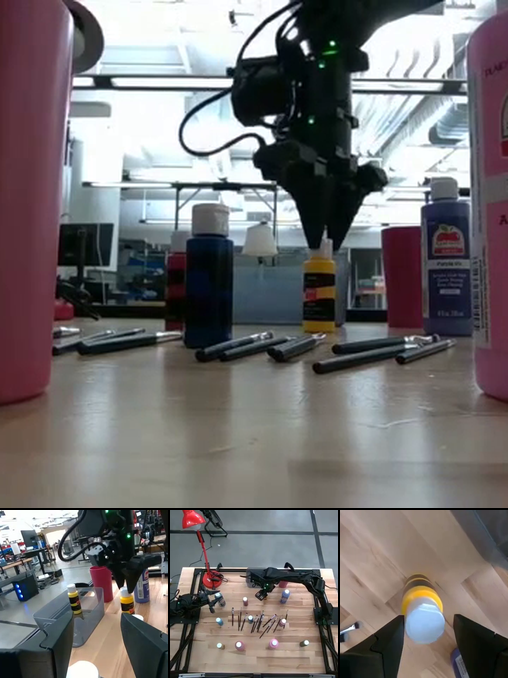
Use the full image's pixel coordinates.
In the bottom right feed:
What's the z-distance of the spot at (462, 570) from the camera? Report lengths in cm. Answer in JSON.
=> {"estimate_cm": 19.2}
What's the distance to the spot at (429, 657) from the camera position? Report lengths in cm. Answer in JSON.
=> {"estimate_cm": 23.2}
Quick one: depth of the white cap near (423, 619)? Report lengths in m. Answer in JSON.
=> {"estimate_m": 0.098}
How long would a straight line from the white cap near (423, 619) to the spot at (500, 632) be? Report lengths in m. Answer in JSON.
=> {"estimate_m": 0.177}
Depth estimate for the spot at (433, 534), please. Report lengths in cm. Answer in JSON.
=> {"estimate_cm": 17.5}
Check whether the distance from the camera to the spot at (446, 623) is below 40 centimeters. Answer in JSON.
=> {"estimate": true}
